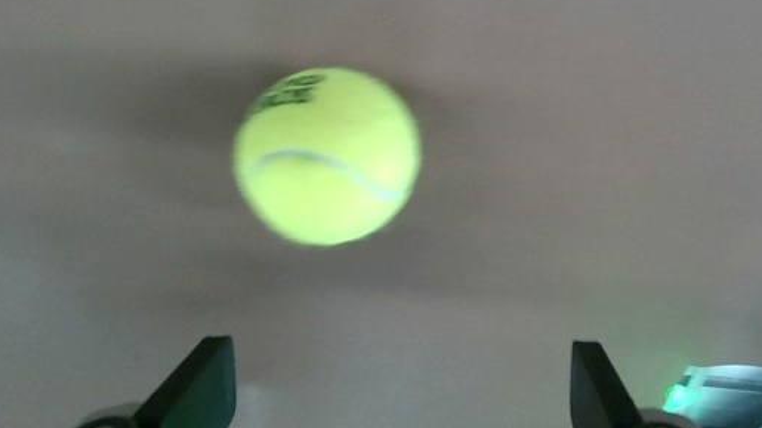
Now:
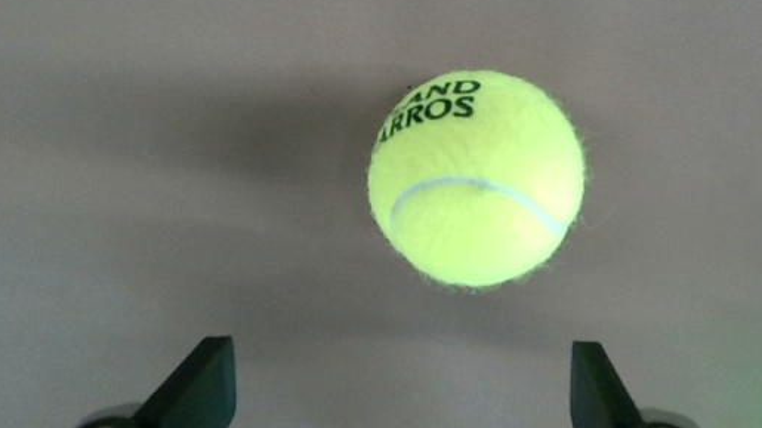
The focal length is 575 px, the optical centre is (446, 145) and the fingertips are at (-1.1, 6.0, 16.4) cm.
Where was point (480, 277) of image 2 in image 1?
[327, 237]
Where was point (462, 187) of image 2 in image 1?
[298, 159]
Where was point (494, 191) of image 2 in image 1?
[324, 164]
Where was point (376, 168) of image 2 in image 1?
[237, 143]
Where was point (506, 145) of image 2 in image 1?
[335, 126]
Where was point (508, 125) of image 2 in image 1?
[340, 110]
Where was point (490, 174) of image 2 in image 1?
[320, 149]
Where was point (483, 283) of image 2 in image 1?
[330, 242]
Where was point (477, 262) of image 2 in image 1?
[322, 224]
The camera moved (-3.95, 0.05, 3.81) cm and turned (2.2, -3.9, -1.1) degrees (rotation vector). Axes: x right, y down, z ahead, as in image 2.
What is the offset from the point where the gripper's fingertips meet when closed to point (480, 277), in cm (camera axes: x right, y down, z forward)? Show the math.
In image 1: (327, 237)
Lens distortion: small
Corrected for the turn = (327, 237) rotated by (-2.2, 3.9, 1.1) degrees = (365, 257)
Parallax in x = 365 - 480 = -115 px
Pixels from centre = 365 - 446 = -81 px
Depth = (focal length * move right - pixels from centre * move ahead) / parallax = (575 * (-3.95) - (-81) * 3.81) / (-115) = (-2271.25 - (-308.61)) / (-115) = -1962.64 / (-115) = 17.1 cm
Right of the camera = (x - centre x) * depth / focal length = (480 - 446) * 17.1 / 575 = 1.0 cm
Down from the camera = (y - centre y) * depth / focal length = (277 - 145) * 17.1 / 575 = 3.9 cm
Offset = (right, down, depth) - fingertips = (1.0, 3.9, 17.1) - (-1.1, 6.0, 16.4) = (2.1, -2.1, 0.7) cm
Between the fingers? no
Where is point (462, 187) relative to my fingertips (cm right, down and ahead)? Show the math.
In image 1: (298, 159)
Lens distortion: small
Corrected for the turn = (298, 159) rotated by (-2.2, 3.9, 1.1) degrees = (338, 178)
Parallax in x = 338 - 462 = -124 px
Pixels from centre = 338 - 446 = -108 px
Depth = (focal length * move right - pixels from centre * move ahead) / parallax = (575 * (-3.95) - (-108) * 3.81) / (-124) = (-2271.25 - (-411.48)) / (-124) = -1859.77 / (-124) = 15.0 cm
Right of the camera = (x - centre x) * depth / focal length = (462 - 446) * 15.0 / 575 = 0.4 cm
Down from the camera = (y - centre y) * depth / focal length = (187 - 145) * 15.0 / 575 = 1.1 cm
Offset = (right, down, depth) - fingertips = (0.4, 1.1, 15.0) - (-1.1, 6.0, 16.4) = (1.5, -4.9, -1.4) cm
Between the fingers? no
